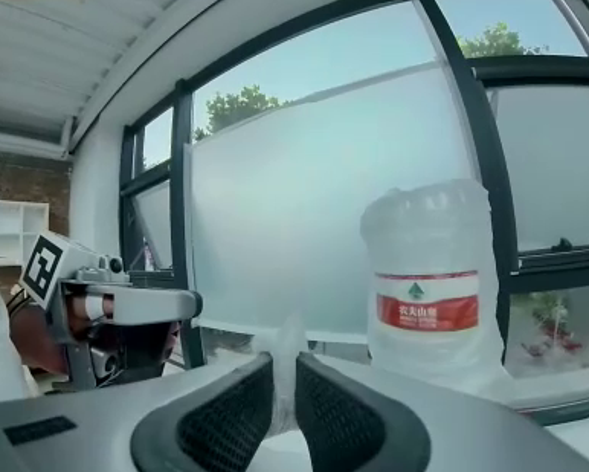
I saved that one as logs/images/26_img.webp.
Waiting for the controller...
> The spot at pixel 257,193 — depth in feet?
4.1
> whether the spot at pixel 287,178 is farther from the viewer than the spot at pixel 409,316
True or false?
true
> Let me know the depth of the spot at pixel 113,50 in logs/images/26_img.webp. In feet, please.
4.1
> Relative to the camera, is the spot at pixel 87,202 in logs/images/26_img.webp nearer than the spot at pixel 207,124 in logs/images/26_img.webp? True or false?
false
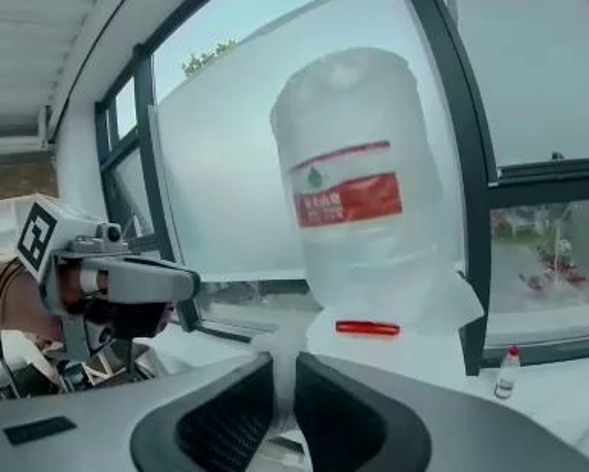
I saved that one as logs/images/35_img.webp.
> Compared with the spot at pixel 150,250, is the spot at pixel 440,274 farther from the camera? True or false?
false
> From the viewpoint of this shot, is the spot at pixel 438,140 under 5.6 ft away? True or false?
true
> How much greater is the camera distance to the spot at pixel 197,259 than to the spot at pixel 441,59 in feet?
2.9
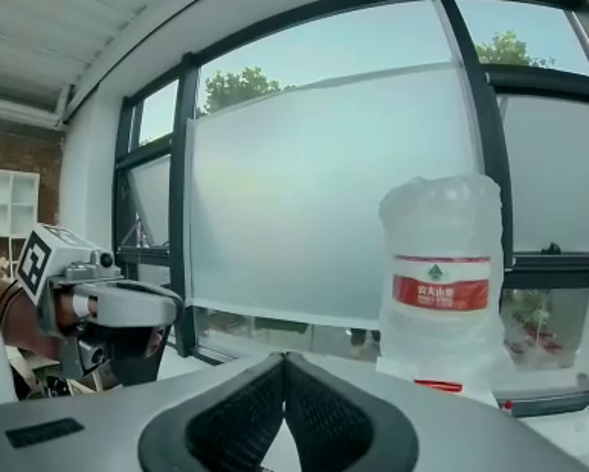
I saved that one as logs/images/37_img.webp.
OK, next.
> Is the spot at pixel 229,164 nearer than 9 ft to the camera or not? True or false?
true
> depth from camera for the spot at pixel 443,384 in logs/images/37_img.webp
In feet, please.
1.3
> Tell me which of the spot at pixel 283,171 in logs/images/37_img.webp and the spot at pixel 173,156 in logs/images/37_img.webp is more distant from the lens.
spot at pixel 173,156 in logs/images/37_img.webp
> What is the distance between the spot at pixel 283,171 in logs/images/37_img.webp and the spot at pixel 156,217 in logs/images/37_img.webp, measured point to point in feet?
3.7
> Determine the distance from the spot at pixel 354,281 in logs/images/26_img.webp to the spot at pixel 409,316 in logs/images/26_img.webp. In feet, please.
2.1
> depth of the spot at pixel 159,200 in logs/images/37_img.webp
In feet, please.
5.3
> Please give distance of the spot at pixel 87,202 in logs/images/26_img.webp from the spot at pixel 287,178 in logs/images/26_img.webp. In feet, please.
6.7
